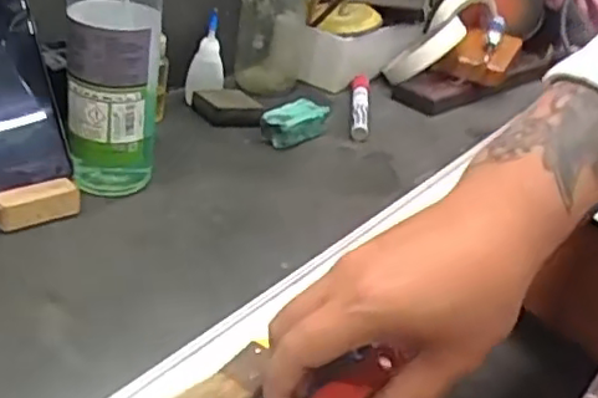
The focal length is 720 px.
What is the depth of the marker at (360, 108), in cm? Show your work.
Edge pixels: (359, 75), (359, 141)
Real size across the view ~ 6.6 cm
Size in pixels = 141 - 75 = 66 px
Depth = focal length * real size / size in pixels = 720 * 6.6 / 66 = 72.0 cm
